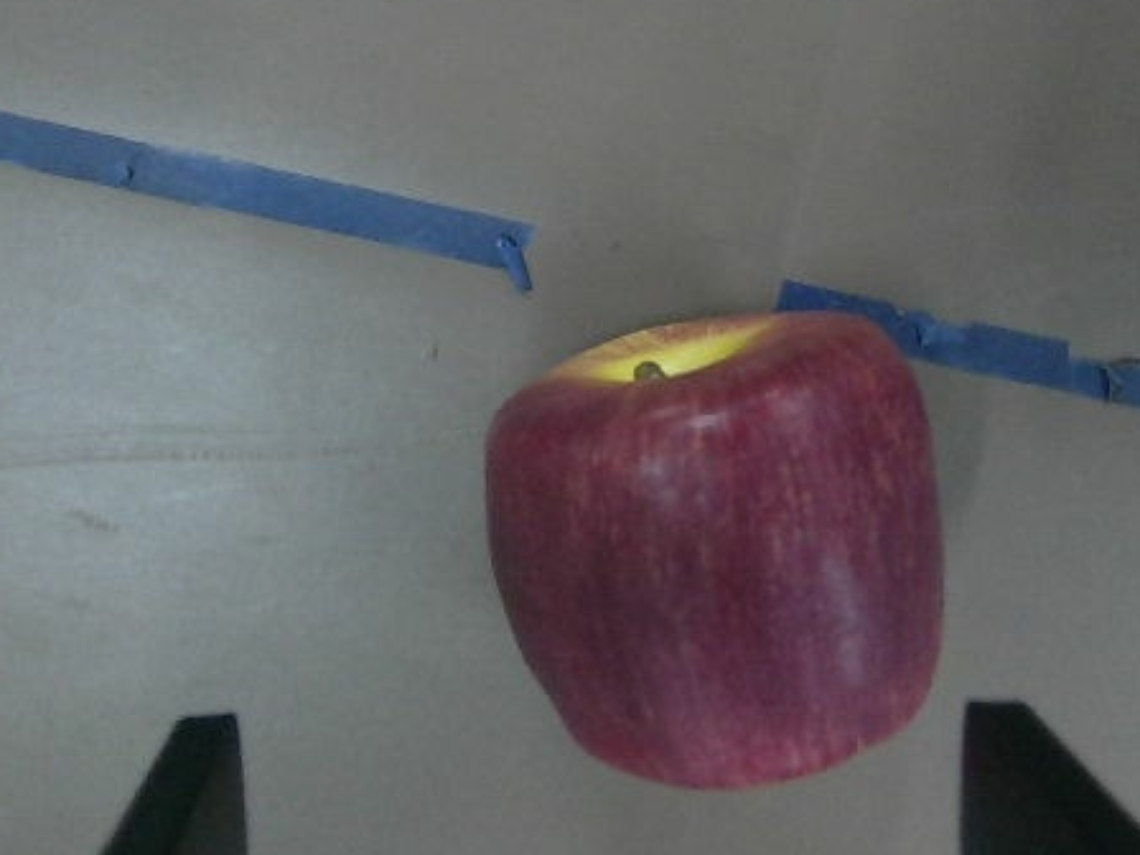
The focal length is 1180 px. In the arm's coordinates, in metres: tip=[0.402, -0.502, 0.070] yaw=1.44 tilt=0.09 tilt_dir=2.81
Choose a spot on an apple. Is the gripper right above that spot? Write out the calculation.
Apple: at (713, 487)
Where the gripper would land: (582, 685)
Offset right in the picture ≈ 0.018 m
Offset up in the picture ≈ 0.032 m
Picture right, in the arm's axes = (cos(yaw), sin(yaw)) = (cos(1.44), sin(1.44)) = (0.130, 0.991)
Picture up, in the arm's axes = (-sin(yaw), cos(yaw)) = (-0.991, 0.130)
Move = offset right × picture right + offset up × picture up = 0.018 × (0.130, 0.991) + 0.032 × (-0.991, 0.130) = (-0.029, 0.022) m
New position = tip + move = (0.402, -0.502) + (-0.029, 0.022) = (0.373, -0.480) m
Distance to move = √((-0.029)² + 0.022²) = 0.036 m
Lined up (within 0.02 m)? 0.036 ≥ 0.02, so no
